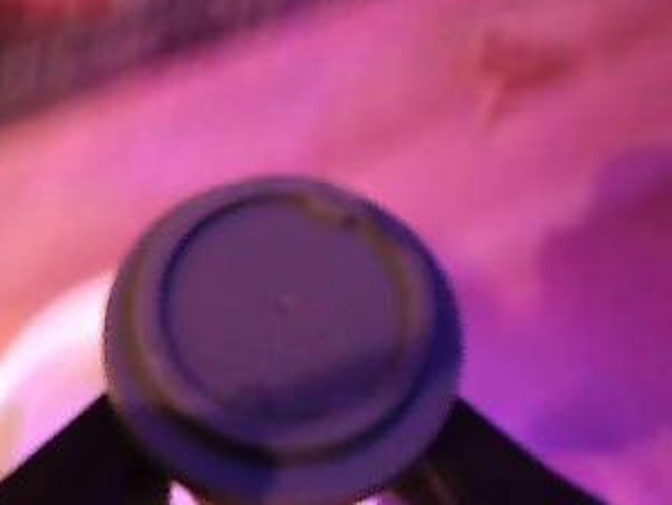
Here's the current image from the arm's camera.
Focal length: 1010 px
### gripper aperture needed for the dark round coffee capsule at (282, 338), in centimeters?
3.2

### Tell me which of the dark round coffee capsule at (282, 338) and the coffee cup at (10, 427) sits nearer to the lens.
dark round coffee capsule

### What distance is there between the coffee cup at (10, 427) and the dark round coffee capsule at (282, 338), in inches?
5.2

